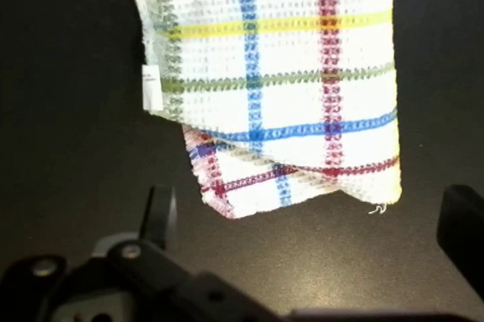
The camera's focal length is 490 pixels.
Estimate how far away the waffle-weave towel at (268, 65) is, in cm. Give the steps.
Real span ≈ 12.6 cm
Endpoints: (159, 68), (393, 62)
Apparent span = √((393 − 159)² + (68 − 62)²) = 234 px
Distance = focal length × real span ÷ apparent span = 490 × 12.6 ÷ 234 = 26.4 cm
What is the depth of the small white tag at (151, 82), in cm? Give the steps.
Real span ≈ 2.4 cm
Endpoints: (151, 64), (153, 110)
Apparent span = √((153 − 151)² + (110 − 64)²) = 46 px
Distance = focal length × real span ÷ apparent span = 490 × 2.4 ÷ 46 = 25.6 cm
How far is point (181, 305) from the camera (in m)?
0.089
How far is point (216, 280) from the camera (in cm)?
9.7
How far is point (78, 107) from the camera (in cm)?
27.9
